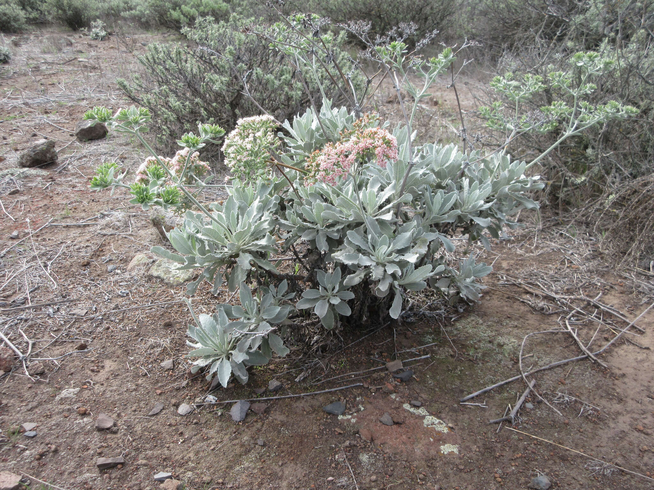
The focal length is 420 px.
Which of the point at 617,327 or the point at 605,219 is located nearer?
the point at 617,327

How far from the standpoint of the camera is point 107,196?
427 centimetres

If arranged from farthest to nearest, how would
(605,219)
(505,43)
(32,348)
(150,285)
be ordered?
1. (505,43)
2. (605,219)
3. (150,285)
4. (32,348)

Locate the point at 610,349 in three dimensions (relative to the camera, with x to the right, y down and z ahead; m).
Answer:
(1.76, 0.65, 2.63)

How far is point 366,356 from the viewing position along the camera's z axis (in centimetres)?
251

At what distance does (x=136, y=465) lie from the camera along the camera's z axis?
186cm

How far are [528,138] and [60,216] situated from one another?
456cm

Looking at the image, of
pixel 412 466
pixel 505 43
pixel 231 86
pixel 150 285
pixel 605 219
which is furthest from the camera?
pixel 505 43

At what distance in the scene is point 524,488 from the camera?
1.81 meters

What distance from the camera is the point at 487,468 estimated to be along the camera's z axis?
1892mm

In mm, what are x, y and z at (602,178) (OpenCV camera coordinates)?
(2644, -637, 4062)

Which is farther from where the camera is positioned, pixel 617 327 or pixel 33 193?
pixel 33 193

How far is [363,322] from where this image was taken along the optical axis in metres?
2.63

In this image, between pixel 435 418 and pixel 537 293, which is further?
pixel 537 293

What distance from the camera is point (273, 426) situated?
6.84ft

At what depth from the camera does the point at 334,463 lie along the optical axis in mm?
1912

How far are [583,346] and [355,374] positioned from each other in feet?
4.81

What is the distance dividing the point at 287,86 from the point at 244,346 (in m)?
4.21

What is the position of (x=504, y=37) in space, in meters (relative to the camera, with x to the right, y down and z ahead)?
(3.90, -4.59, 9.32)

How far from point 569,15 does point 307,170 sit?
6.16 meters

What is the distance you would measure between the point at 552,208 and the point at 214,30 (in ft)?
15.0

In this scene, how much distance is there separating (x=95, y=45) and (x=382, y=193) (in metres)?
10.1

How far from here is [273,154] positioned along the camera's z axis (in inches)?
97.0
